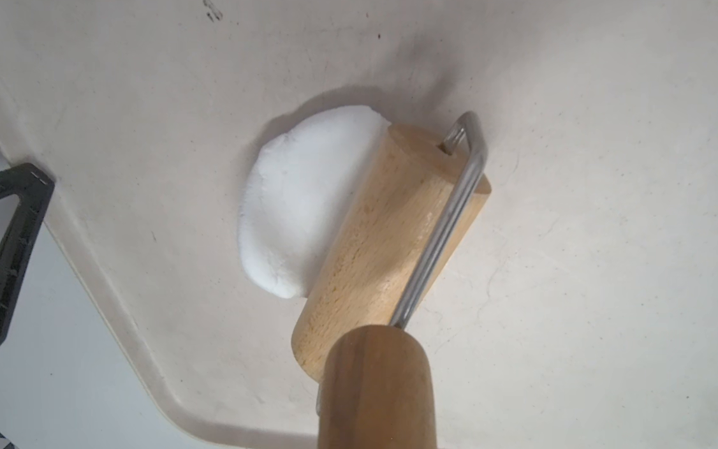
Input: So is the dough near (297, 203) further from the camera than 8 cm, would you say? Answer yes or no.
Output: yes
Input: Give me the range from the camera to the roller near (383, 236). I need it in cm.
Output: Approximately 14.1 cm.
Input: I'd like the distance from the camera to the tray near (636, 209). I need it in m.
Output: The camera is 0.158 m from the tray near (636, 209).
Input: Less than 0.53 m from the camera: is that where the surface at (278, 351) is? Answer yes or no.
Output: yes
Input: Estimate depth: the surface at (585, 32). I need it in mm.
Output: 140 mm from the camera.
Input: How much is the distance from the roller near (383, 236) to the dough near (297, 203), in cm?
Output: Just about 5.0 cm.
